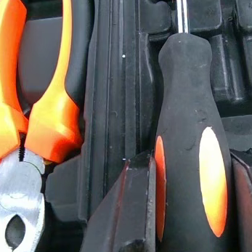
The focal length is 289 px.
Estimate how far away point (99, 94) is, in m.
0.111
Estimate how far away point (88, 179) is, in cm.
10.0
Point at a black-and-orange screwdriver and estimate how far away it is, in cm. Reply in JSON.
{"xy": [196, 181], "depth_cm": 7.4}
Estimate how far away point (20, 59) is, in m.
0.132
